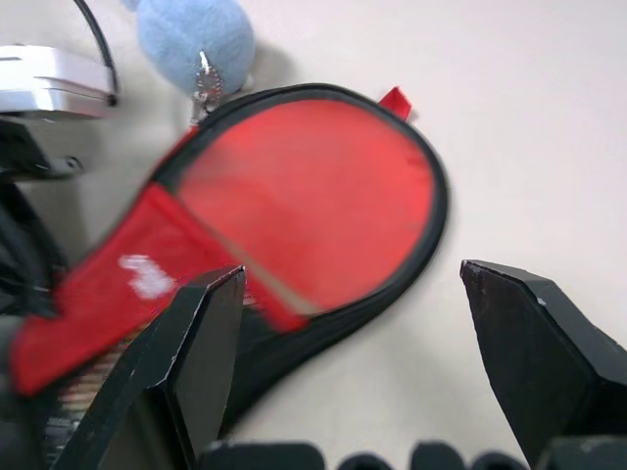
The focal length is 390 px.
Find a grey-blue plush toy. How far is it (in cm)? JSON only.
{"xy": [199, 41], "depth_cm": 24.7}
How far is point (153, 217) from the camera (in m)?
0.211
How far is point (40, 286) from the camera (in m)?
0.199
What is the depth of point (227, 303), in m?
0.087
